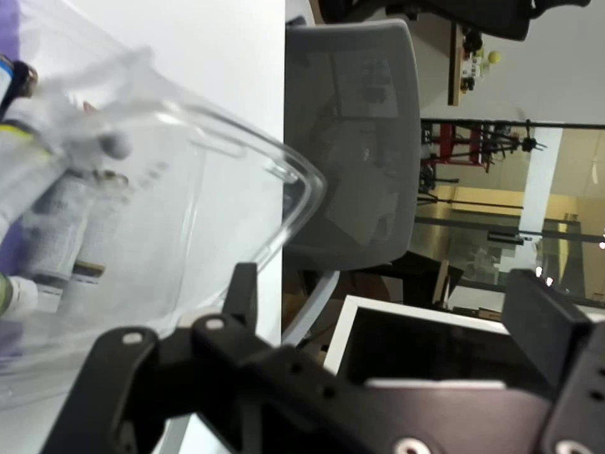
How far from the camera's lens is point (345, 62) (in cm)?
70.8

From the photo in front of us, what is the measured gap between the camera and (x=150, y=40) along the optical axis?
32.5 cm

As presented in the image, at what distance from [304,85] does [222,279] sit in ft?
1.326

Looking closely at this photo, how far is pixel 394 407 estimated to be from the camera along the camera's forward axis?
83mm

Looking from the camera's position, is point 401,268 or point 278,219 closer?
point 278,219

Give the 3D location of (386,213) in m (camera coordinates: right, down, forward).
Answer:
(0.153, -0.025, 0.843)

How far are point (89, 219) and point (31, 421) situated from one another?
124 millimetres

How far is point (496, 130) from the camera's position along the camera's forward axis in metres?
3.362

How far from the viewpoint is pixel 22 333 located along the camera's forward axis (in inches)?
9.81

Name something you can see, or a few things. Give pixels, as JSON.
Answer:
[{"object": "clear lid", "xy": [304, 188]}]

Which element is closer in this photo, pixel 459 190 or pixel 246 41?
pixel 246 41

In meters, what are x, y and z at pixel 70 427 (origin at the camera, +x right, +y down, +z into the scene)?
(-0.041, 0.035, 0.081)

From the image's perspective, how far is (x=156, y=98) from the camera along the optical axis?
335mm

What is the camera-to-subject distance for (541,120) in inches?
124.01

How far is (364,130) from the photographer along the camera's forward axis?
775 millimetres

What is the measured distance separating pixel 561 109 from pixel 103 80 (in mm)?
3404

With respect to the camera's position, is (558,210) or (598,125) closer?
(598,125)

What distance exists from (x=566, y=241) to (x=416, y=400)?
13.704ft
